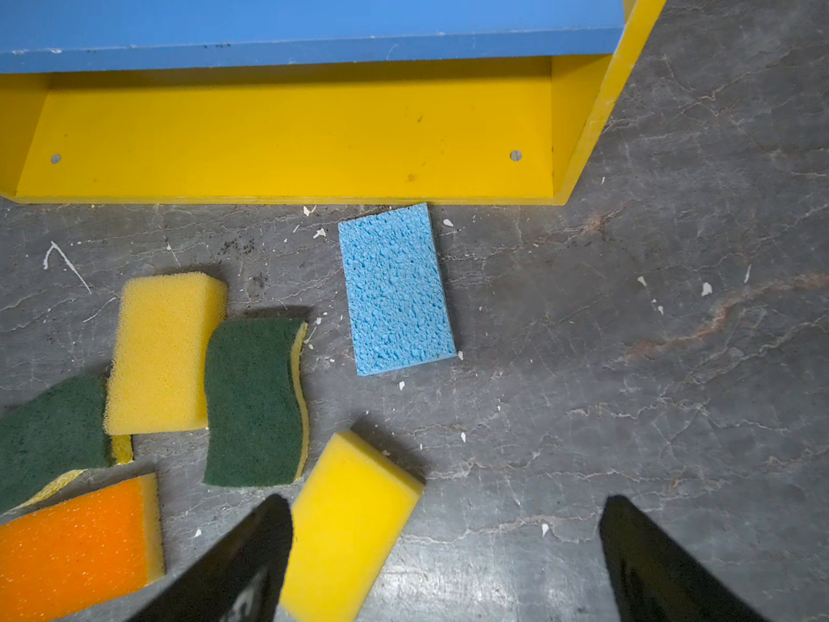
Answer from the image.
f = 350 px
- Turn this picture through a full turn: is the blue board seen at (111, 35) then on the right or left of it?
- left
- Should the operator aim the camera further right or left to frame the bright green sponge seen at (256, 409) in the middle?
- left
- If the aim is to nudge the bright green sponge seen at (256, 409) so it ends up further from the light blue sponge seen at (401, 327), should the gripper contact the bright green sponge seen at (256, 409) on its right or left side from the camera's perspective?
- right
